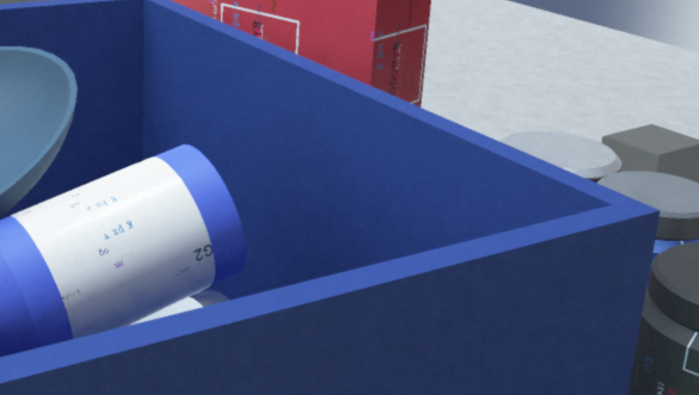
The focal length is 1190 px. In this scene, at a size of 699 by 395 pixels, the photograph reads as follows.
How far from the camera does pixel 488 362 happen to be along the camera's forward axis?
0.415m

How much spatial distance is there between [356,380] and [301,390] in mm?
21

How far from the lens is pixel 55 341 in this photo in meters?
0.449

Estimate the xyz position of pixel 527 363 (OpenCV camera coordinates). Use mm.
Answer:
(64, 59, 429)

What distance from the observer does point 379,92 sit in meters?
0.566

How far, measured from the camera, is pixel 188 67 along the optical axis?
0.692 m

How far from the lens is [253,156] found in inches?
25.57

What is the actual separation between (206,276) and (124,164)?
0.952 ft

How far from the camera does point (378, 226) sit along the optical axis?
1.865 ft

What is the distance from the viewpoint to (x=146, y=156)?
2.479ft

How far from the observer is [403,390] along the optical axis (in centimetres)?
39.3

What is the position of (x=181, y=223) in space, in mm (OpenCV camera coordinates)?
(-66, 10, 467)

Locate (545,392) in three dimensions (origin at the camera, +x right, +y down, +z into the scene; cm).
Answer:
(7.2, 7.2, 44.1)

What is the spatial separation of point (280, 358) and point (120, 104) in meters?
0.415

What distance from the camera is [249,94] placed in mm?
643
